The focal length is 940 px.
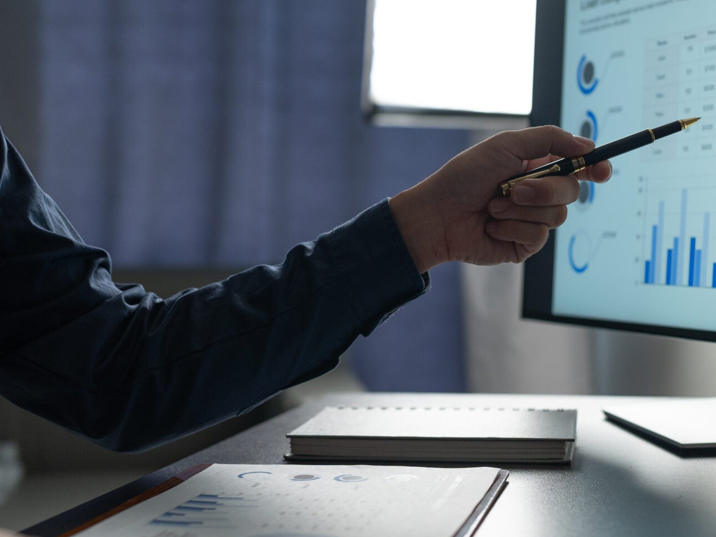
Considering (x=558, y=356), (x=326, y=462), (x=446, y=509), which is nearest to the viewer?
(x=446, y=509)

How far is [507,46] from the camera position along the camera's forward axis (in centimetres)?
183

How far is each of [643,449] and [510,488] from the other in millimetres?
182

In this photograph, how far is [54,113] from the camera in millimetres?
1921

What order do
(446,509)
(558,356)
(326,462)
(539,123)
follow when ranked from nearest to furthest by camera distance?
(446,509)
(326,462)
(539,123)
(558,356)

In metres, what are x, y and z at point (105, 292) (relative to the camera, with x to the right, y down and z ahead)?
(-0.22, 0.02, 0.84)

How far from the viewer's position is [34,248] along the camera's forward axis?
858mm

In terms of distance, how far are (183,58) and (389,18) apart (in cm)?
42

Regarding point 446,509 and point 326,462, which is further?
point 326,462

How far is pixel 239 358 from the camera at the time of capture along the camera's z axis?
0.78 m

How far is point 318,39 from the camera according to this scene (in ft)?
6.18

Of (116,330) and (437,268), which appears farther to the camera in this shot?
(437,268)

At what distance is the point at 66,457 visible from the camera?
1641mm

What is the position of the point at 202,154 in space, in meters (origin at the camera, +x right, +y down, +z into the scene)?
(-0.31, -0.23, 1.92)

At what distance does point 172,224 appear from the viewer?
1.93m

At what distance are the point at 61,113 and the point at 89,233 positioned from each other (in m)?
0.24

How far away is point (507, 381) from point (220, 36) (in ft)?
2.93

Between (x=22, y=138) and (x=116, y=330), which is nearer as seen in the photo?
(x=116, y=330)

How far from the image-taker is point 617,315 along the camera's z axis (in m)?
0.91

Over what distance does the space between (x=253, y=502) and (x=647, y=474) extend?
0.29 metres

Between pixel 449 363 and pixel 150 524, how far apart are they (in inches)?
56.0

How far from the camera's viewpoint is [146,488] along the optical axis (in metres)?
0.64

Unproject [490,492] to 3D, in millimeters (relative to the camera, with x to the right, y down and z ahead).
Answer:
(86, 144, 606)
